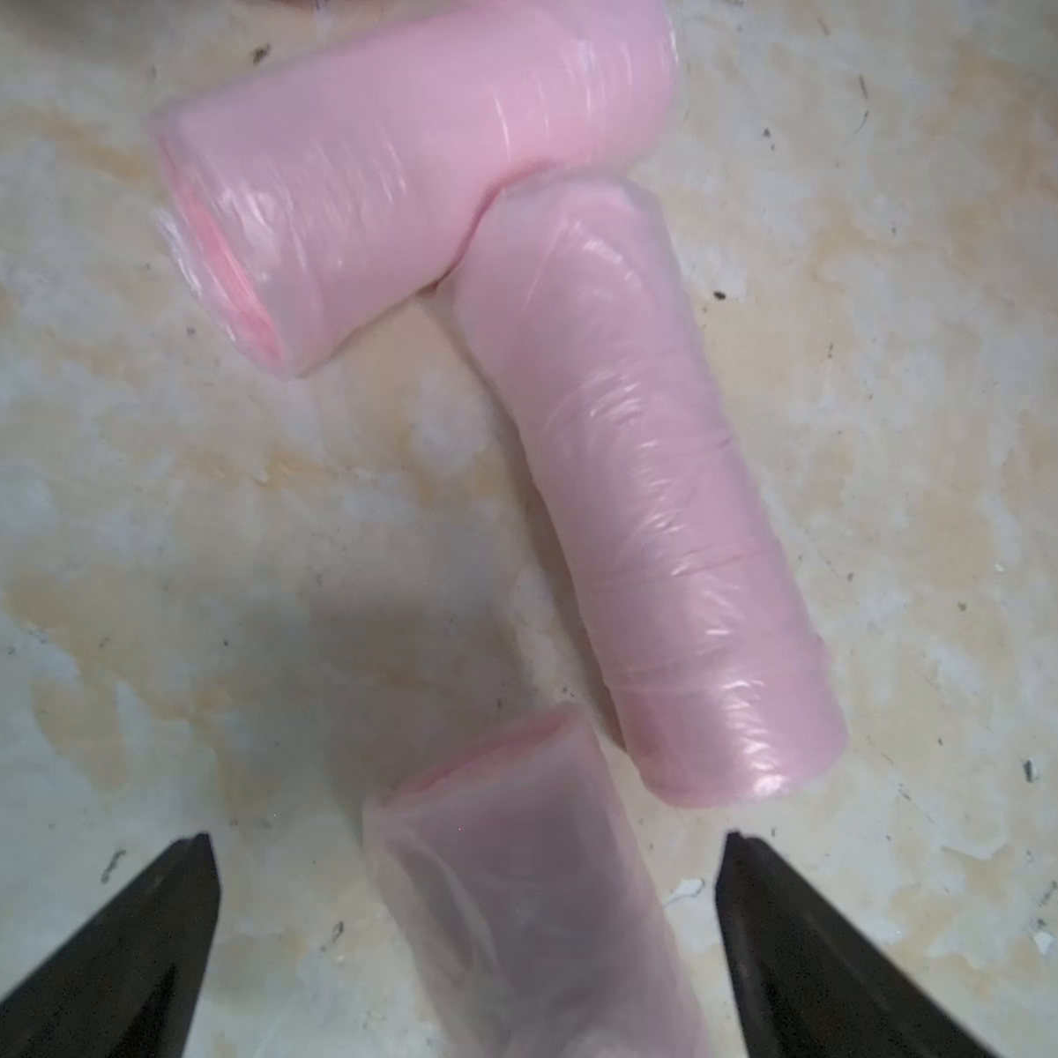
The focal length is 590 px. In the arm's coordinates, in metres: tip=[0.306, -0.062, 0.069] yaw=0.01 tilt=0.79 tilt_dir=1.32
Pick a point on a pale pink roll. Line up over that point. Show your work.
Pale pink roll: at (574, 317)
Spot straight below the gripper: (468, 858)
Offset right in the picture ≈ 0.025 m
Offset up in the picture ≈ 0.105 m
Picture right, in the arm's axes = (cos(yaw), sin(yaw)) = (cos(0.01), sin(0.01)) = (1.000, 0.010)
Picture up, in the arm's axes = (-sin(yaw), cos(yaw)) = (-0.010, 1.000)
Move = offset right × picture right + offset up × picture up = 0.025 × (1.000, 0.010) + 0.105 × (-0.010, 1.000) = (0.024, 0.105) m
New position = tip + move = (0.306, -0.062) + (0.024, 0.105) = (0.330, 0.043) m
Length of the move = √(0.024² + 0.105²) = 0.108 m
Lined up before moving (within 0.02 m)? 0.108 ≥ 0.02, so no
